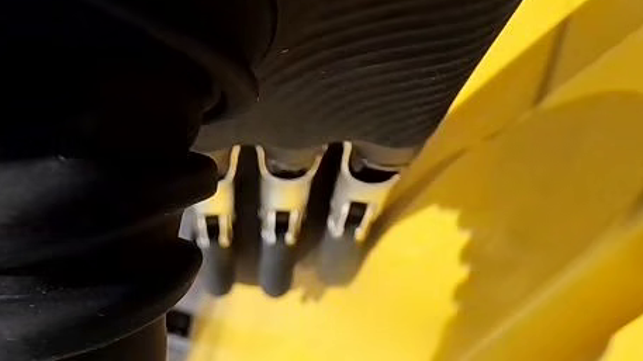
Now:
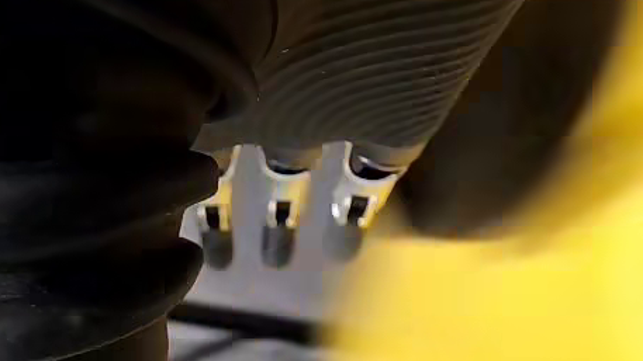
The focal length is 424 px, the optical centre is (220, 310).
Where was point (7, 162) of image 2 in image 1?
on the gripper
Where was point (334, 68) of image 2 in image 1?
on the gripper
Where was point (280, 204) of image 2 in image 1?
on the gripper
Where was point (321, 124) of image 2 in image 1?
on the gripper
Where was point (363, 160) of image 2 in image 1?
on the gripper
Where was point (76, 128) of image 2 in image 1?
on the gripper
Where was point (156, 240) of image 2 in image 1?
on the gripper
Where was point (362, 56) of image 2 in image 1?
on the gripper
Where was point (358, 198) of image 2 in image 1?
on the gripper
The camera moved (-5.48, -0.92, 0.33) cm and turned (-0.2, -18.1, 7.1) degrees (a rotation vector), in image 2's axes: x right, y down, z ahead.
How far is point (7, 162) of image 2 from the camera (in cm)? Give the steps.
Match in image 1: it moves with the camera, so can't triangulate
Depth by eye ≈ 4.9 cm
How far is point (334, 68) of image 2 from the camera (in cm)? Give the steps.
Match in image 1: it moves with the camera, so can't triangulate
Depth by eye ≈ 6.9 cm
